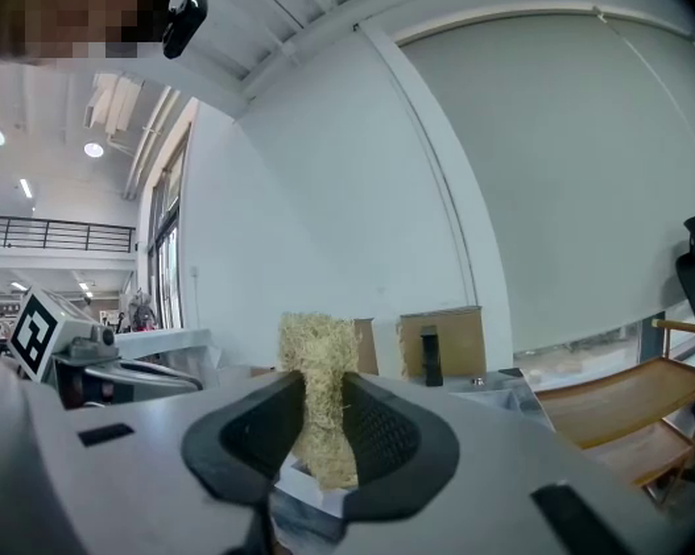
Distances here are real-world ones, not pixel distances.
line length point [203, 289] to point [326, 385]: 176.7 cm.
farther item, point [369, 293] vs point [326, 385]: Point [369, 293].
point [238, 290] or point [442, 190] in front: Point [442, 190].
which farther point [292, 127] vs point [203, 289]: Point [203, 289].
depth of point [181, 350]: 91.2 cm.
